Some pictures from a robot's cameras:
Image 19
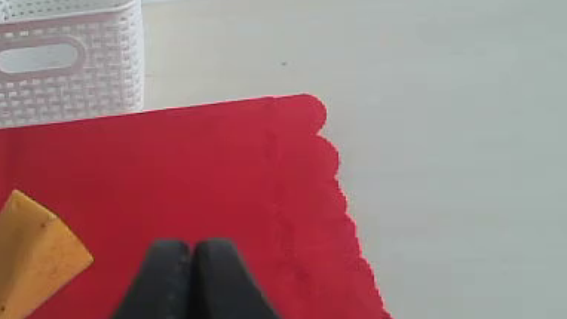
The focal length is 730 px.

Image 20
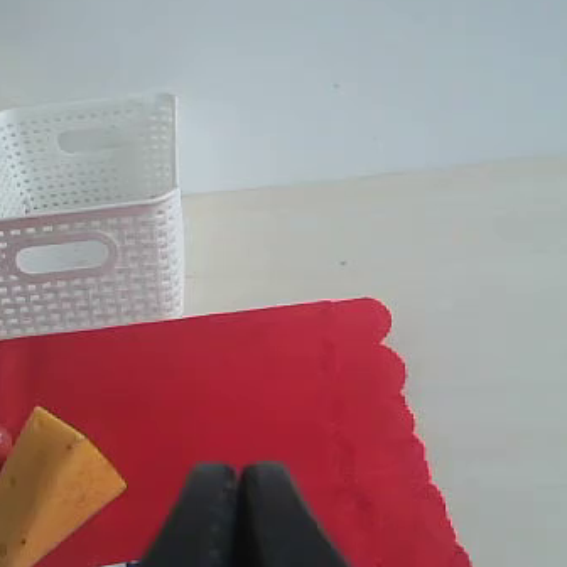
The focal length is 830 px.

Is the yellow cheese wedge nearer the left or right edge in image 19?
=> left
